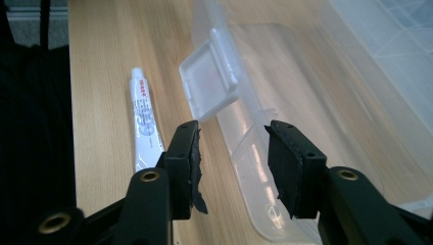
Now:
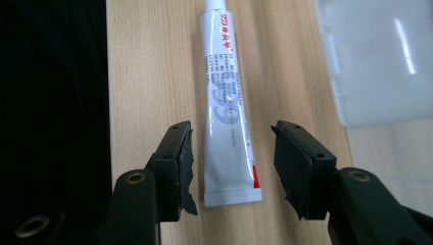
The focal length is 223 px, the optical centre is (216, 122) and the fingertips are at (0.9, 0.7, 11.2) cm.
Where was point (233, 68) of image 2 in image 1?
[148, 106]
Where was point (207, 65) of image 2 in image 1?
[133, 106]
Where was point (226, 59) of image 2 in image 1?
[143, 102]
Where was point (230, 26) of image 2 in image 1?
[145, 85]
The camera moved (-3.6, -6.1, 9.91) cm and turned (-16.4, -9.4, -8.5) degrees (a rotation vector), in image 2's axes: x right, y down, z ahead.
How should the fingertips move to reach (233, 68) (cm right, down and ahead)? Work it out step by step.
Match in image 1: (148, 106)
Lens distortion: small
With the camera's turn undone = (148, 106) rotated by (16.4, 9.4, 8.5) degrees = (191, 33)
Disparity in x = 191 - 233 = -42 px
Pixels from centre = 191 - 216 = -25 px
Depth = (focal length * move right - pixels from centre * move ahead) / disparity = (223 * (-3.6) - (-25) * 9.91) / (-42) = (-802.8 - (-247.75)) / (-42) = -555.05 / (-42) = 13.2 cm
Right of the camera = (x - centre x) * depth / focal length = (233 - 216) * 13.2 / 223 = 1.0 cm
Down from the camera = (y - centre y) * depth / focal length = (68 - 122) * 13.2 / 223 = -3.2 cm
From the fingertips = (right, down, depth) - fingertips = (1.0, -3.2, 13.2) - (0.9, 0.7, 11.2) = (0.1, -3.9, 2.0) cm
Between the fingers? no
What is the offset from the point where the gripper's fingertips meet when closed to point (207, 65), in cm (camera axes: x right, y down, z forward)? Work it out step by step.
Match in image 1: (133, 106)
Lens distortion: small
With the camera's turn undone = (133, 106) rotated by (16.4, 9.4, 8.5) degrees = (177, 31)
Disparity in y = 31 - 65 = -34 px
Pixels from centre = 31 - 122 = -91 px
Depth = (focal length * move down - pixels from centre * move ahead) / disparity = (223 * (-6.1) - (-91) * 9.91) / (-34) = (-1360.3 - (-901.81)) / (-34) = -458.49 / (-34) = 13.5 cm
Right of the camera = (x - centre x) * depth / focal length = (207 - 216) * 13.5 / 223 = -0.5 cm
Down from the camera = (y - centre y) * depth / focal length = (65 - 122) * 13.5 / 223 = -3.5 cm
From the fingertips = (right, down, depth) - fingertips = (-0.5, -3.5, 13.5) - (0.9, 0.7, 11.2) = (-1.4, -4.2, 2.3) cm
Between the fingers? no
